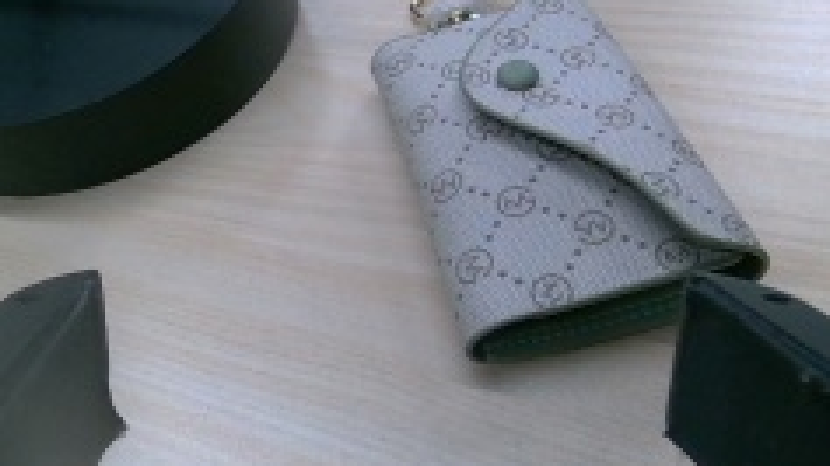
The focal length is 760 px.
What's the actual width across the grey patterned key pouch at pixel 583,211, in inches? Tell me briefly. Edge to edge, the grey patterned key pouch at pixel 583,211 spans 2.4 inches.
